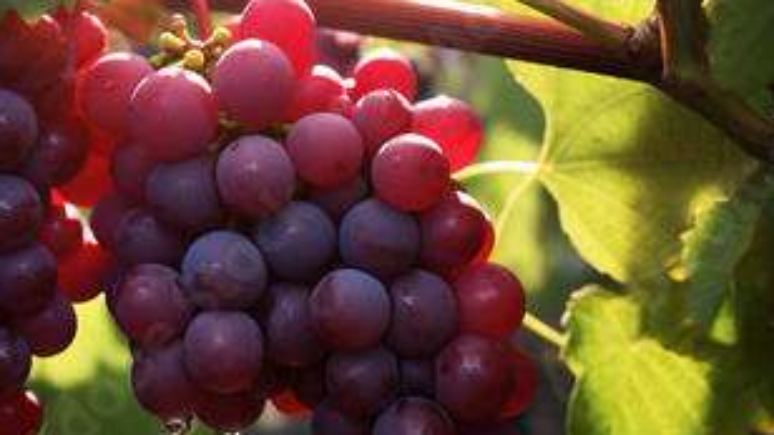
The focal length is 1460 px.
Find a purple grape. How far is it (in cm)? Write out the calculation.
Position in the image: (420, 315)
Edge pixels: (418, 358), (423, 270)
Span in the image = sqrt((423 - 418)^2 + (358 - 270)^2) = 88 px
Actual span ≈ 2.1 cm
Depth = focal length * actual span / span in the image = 1460 * 2.1 / 88 = 34.8 cm
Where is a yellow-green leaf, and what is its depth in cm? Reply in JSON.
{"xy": [649, 398], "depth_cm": 45.3}
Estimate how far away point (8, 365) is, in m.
0.360
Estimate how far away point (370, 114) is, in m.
0.348
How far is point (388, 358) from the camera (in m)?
0.343
